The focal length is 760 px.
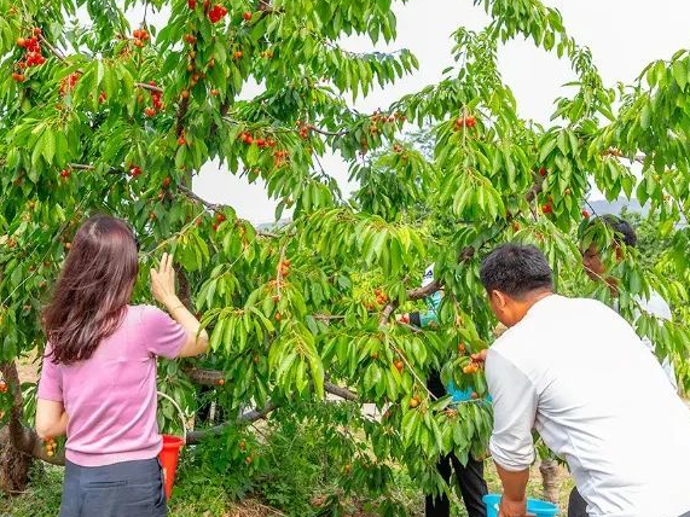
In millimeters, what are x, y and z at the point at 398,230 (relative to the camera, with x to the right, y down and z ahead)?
(183, -102, 2715)

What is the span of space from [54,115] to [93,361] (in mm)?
1243

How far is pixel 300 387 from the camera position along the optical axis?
2616 mm

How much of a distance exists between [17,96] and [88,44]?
4.06ft

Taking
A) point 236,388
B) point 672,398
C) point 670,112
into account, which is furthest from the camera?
point 236,388

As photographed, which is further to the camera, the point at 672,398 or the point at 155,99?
the point at 155,99

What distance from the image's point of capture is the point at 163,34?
3015 mm

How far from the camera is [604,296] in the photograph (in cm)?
327

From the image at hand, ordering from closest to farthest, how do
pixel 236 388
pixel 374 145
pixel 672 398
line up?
pixel 672 398 → pixel 236 388 → pixel 374 145

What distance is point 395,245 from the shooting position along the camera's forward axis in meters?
2.68

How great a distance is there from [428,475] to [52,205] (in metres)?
2.19

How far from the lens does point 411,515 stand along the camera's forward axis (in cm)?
509

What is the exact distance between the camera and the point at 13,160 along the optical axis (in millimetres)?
2939

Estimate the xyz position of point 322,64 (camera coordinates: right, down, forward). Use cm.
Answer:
(-13, -108, 422)

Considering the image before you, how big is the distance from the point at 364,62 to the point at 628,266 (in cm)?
180

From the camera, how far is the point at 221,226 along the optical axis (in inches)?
126

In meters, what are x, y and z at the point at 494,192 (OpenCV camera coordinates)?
(0.54, -0.24, 2.84)

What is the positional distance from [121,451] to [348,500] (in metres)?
3.27

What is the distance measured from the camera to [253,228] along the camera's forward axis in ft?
10.6

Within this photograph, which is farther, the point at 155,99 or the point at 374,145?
the point at 374,145

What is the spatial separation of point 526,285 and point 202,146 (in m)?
1.57

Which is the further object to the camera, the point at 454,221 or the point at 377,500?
the point at 377,500

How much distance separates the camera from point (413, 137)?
5.58m
